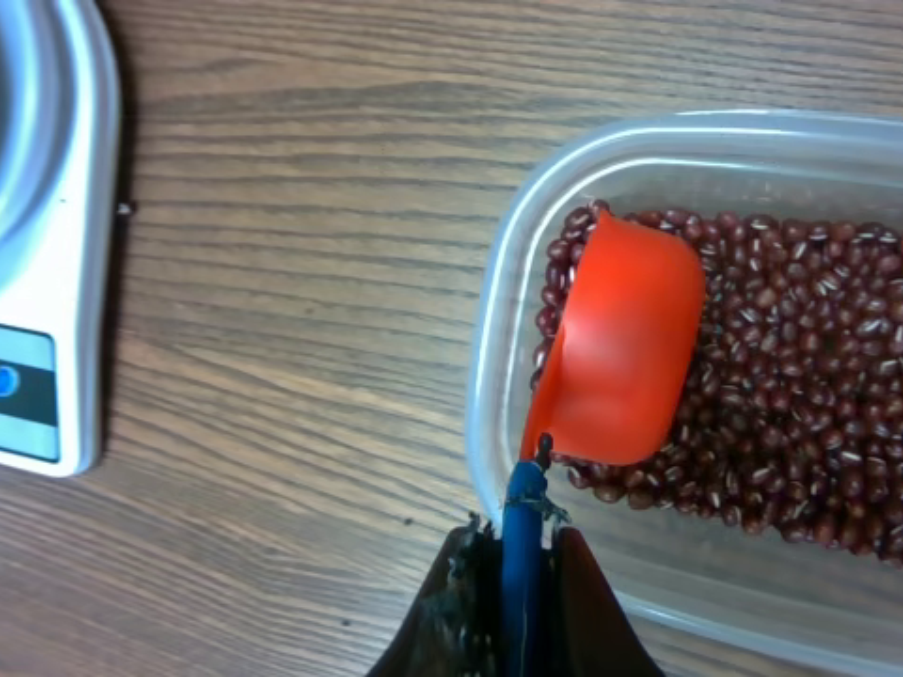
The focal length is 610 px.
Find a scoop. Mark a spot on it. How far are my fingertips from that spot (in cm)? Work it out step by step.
Where the fingertips would meet: pixel (534, 560), depth ≈ 9.5 cm
Scoop: pixel (617, 363), depth ≈ 14.5 cm
Ahead = object depth - fingertip depth = 14.5 - 9.5 = 5.0 cm
Right of the fingertips ≈ 2.0 cm
Down from the fingertips ≈ -2.8 cm
Distance = sqrt(ahead^2 + right^2 + down^2) = sqrt(5.0^2 + 2.0^2 + (-2.8)^2) = 6.1 cm
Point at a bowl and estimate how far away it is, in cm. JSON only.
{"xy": [800, 602], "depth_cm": 20.3}
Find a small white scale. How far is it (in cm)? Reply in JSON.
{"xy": [23, 232], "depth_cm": 23.6}
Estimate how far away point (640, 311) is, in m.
0.146
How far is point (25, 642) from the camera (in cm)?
27.8
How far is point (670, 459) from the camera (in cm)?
18.0
